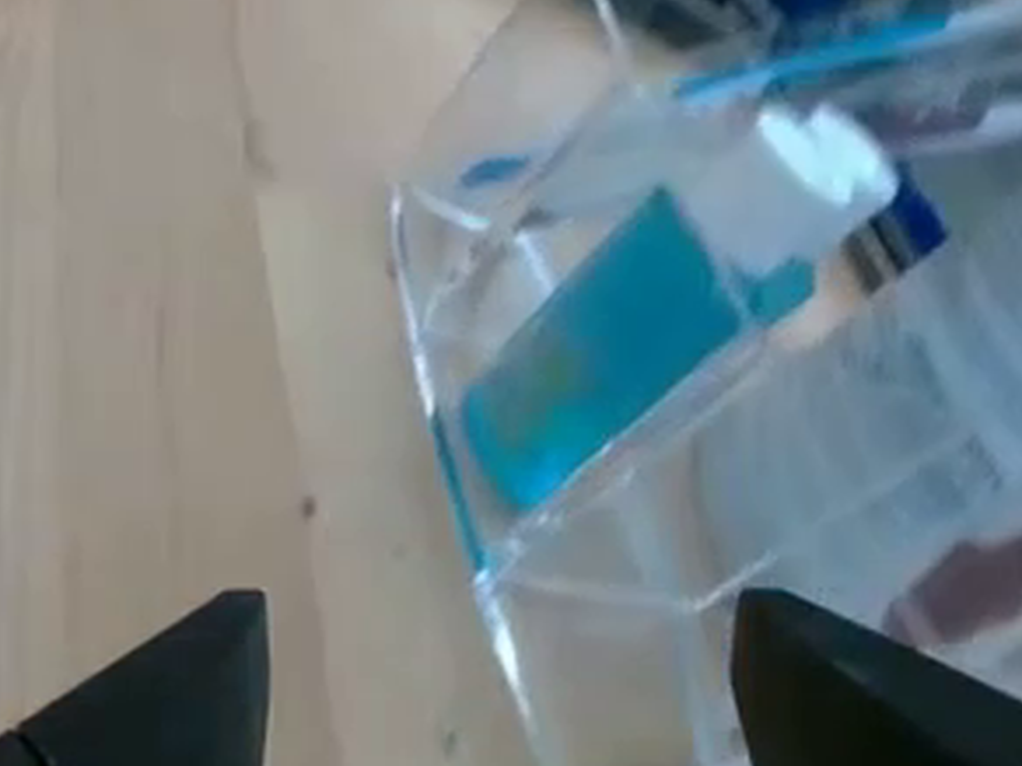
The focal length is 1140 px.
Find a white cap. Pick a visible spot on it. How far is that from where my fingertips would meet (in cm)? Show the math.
Where the fingertips would meet: at (501, 632), depth ≈ 10.9 cm
White cap: at (799, 183), depth ≈ 20.6 cm
Ahead = object depth − fingertip depth = 20.6 − 10.9 = 9.7 cm
Right of the fingertips ≈ 6.4 cm
Down from the fingertips ≈ -6.5 cm
Distance = √(ahead² + right² + down²) = √(9.7² + 6.4² + (-6.5)²) = 13.3 cm
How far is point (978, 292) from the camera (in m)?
0.239
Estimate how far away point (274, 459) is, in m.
0.217
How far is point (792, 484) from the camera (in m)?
0.266
